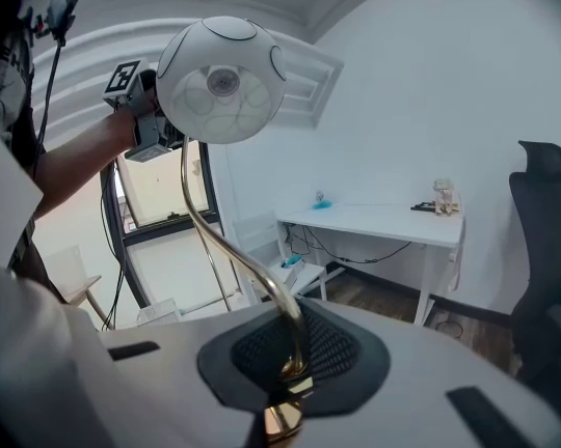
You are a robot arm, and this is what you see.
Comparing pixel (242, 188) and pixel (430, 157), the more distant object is pixel (242, 188).
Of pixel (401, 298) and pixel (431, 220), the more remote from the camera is pixel (401, 298).
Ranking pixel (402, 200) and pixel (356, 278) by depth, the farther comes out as pixel (356, 278).
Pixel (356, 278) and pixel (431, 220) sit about 1.07 meters from each other.
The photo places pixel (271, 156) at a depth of 1.26 meters.
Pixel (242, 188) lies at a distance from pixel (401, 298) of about 1.54 meters.
